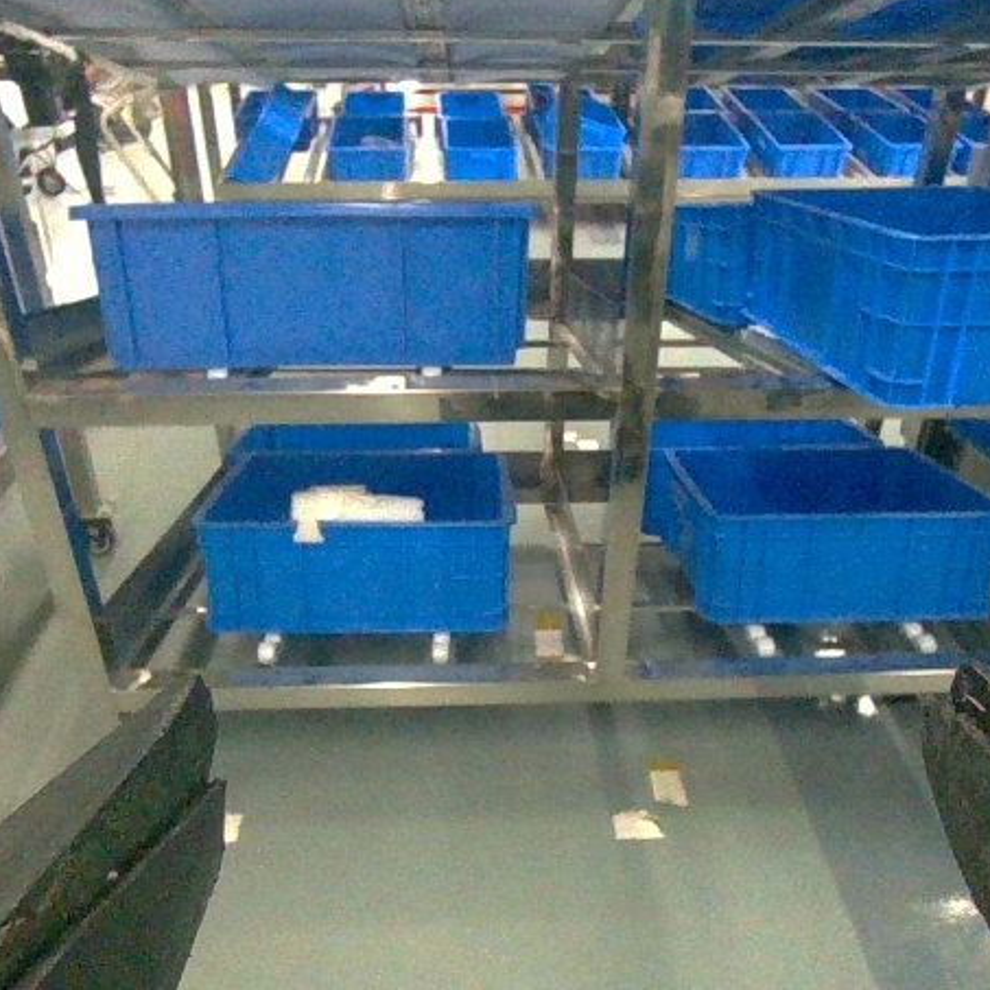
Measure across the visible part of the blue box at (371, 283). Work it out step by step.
Physical size ≈ 44.5 cm
Edges: (102, 286), (526, 282)
Size in the image = √((526 - 102)² + (286 - 282)²) = 424 px
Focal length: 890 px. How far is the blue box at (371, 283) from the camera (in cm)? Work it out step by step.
Depth = focal length × physical size / size in the image = 890 × 44.5 / 424 = 93.4 cm
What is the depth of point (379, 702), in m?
1.140
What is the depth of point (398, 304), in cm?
93.5
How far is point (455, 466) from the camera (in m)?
1.423
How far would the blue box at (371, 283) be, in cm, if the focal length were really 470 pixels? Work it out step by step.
Depth = focal length × physical size / size in the image = 470 × 44.5 / 424 = 49.3 cm
